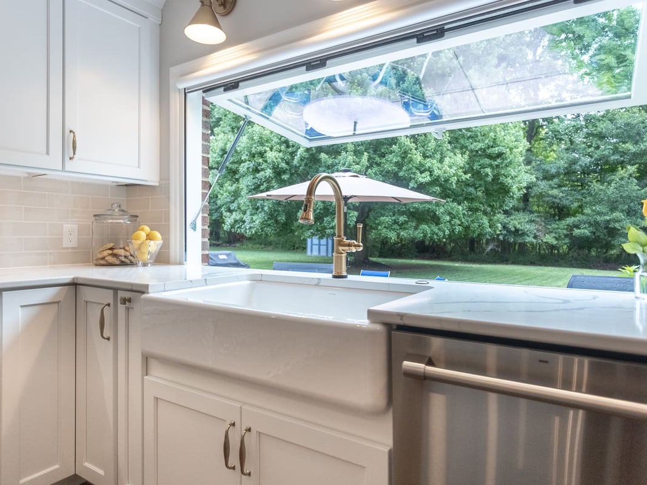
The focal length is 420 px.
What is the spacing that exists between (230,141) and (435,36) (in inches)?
70.2

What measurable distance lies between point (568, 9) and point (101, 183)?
2.31 metres

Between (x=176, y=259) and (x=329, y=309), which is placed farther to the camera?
(x=176, y=259)

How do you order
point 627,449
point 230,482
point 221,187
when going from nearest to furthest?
point 627,449 → point 230,482 → point 221,187

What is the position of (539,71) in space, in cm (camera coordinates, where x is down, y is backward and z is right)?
(-62, -152, 78)

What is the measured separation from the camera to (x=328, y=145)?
2.28m

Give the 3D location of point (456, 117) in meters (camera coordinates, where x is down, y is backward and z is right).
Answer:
(-0.53, -1.80, 0.57)

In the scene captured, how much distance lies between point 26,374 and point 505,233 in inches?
74.9

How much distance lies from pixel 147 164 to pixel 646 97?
220 centimetres

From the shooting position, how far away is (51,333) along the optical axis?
1.62 m

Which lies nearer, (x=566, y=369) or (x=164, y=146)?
(x=566, y=369)

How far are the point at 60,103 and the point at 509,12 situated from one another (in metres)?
1.89

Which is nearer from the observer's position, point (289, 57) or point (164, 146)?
point (289, 57)

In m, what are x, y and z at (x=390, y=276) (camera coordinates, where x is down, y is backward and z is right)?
(0.15, -1.89, 0.30)

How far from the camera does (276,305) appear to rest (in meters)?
1.77

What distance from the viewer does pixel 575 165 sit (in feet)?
4.94

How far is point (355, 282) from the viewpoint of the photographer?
1570 millimetres

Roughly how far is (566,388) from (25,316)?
5.68 feet

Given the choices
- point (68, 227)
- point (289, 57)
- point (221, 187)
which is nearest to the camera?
point (289, 57)

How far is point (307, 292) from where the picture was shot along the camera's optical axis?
1.69 m

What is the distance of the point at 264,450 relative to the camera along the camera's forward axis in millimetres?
1137

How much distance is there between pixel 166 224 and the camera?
7.54 feet

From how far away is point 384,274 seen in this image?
1.91m
